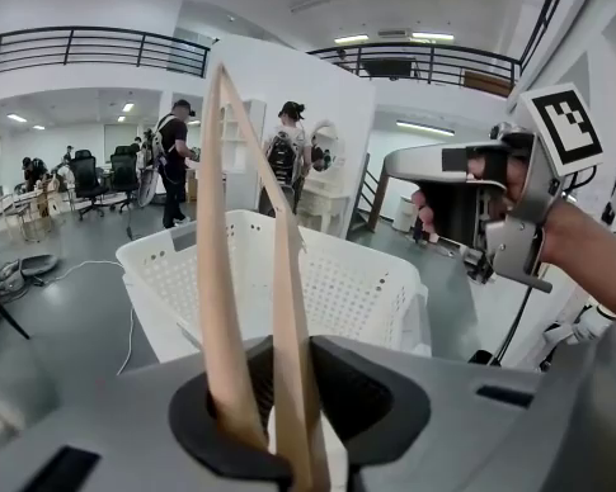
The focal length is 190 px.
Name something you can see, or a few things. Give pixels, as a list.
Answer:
- white perforated basket [348, 285]

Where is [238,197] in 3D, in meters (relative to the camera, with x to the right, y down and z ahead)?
(-1.099, -0.778, 2.857)

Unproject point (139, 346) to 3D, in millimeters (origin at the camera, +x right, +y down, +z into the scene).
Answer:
(-1059, 648, 874)

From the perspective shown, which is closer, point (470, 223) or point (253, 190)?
point (470, 223)

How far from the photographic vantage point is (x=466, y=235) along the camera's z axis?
0.167 meters

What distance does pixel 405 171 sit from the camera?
0.520ft

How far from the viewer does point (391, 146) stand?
3.971 m

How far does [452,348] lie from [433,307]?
0.556m

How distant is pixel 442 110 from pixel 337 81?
1.984 metres

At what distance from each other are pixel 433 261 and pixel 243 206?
3326mm

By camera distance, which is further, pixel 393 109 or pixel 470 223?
pixel 393 109

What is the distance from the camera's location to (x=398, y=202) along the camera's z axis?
4.327 metres

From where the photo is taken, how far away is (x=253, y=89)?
2.540 m

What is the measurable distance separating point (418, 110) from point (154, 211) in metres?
4.979

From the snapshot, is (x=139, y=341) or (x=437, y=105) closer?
(x=139, y=341)

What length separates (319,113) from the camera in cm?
219.2

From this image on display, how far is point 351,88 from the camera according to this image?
188.6cm

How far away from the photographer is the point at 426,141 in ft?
11.720
